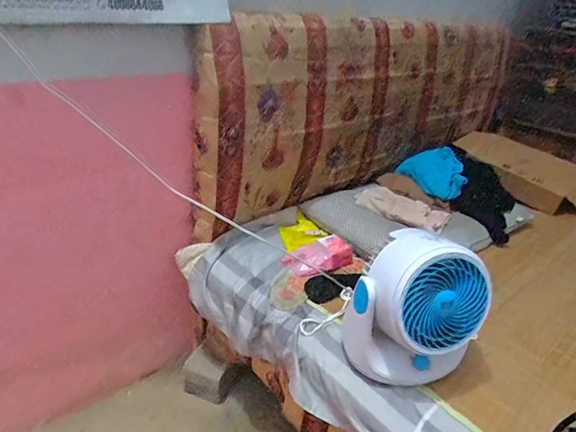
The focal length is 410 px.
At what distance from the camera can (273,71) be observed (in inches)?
35.16

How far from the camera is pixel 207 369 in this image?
3.576 ft

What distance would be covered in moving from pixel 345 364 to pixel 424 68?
0.85 meters

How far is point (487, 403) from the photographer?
70.6 cm

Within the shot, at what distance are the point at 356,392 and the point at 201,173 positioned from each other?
0.56 metres

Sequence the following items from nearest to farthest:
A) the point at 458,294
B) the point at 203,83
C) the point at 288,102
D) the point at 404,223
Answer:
the point at 458,294, the point at 203,83, the point at 288,102, the point at 404,223

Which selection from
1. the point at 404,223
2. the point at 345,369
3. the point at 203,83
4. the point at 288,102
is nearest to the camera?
the point at 345,369

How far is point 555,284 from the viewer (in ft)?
3.59

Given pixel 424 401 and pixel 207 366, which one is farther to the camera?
pixel 207 366

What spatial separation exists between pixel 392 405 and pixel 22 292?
2.564ft

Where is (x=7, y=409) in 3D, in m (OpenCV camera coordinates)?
(-0.663, 0.458, 0.966)

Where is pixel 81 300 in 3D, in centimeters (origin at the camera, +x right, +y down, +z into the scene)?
(-48.7, 20.0, 96.8)

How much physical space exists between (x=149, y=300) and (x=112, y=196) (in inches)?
12.90

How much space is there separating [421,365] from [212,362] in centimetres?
59.6

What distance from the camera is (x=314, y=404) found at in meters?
0.74

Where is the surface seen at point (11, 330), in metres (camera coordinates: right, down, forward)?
(-0.597, 0.249, 0.890)

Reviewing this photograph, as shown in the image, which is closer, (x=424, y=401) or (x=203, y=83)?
(x=424, y=401)

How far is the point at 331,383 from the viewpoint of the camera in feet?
2.37

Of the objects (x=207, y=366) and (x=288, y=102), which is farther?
(x=207, y=366)

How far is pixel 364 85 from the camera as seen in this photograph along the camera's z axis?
1.15 meters

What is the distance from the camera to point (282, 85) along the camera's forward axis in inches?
36.30

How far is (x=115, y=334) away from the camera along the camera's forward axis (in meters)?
1.06

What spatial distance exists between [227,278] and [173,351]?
14.37 inches
